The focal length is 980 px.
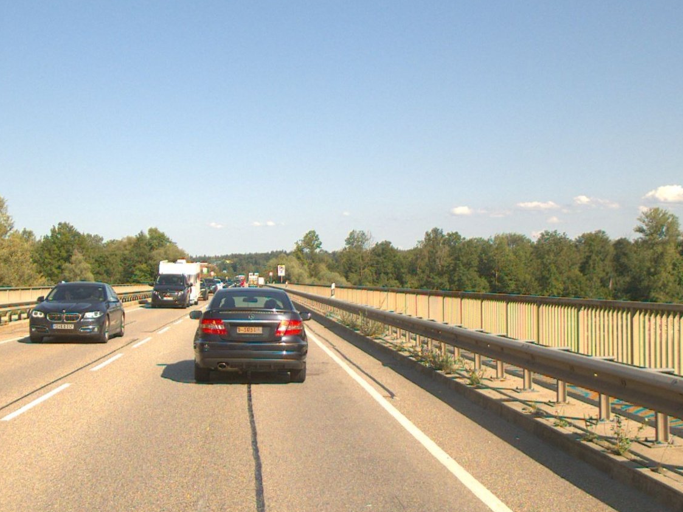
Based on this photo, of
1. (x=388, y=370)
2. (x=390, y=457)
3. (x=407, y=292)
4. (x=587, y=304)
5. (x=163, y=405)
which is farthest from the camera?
(x=407, y=292)

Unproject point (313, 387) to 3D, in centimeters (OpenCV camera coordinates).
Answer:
(-43, 189, 1483)

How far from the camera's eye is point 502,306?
1805 centimetres

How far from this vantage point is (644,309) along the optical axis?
455 inches

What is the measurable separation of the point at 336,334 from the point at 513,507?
22.5 metres

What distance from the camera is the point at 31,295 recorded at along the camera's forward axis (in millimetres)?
38850

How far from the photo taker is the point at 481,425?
10896 mm

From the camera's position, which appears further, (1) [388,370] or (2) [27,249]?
(2) [27,249]

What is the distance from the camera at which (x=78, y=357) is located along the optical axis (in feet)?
66.8

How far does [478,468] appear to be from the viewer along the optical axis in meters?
8.38

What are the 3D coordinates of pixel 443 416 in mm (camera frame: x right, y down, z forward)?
(1186, 1796, 11642)

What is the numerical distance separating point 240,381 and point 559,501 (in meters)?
7.82

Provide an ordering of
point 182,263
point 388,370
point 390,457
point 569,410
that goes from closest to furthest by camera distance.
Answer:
point 390,457 < point 569,410 < point 388,370 < point 182,263

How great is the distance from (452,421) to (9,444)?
15.9 ft

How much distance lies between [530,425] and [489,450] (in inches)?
42.5

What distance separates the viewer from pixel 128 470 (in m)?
7.99

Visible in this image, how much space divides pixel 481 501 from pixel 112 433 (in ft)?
14.7

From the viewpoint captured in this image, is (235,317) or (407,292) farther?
(407,292)

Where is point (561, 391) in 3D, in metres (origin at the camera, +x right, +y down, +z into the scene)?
(2.43, 1.44, 11.13)

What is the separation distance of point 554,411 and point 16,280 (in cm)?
3582

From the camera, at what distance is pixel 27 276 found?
44226mm

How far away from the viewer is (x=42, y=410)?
38.7 feet

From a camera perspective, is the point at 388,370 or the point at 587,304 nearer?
the point at 587,304
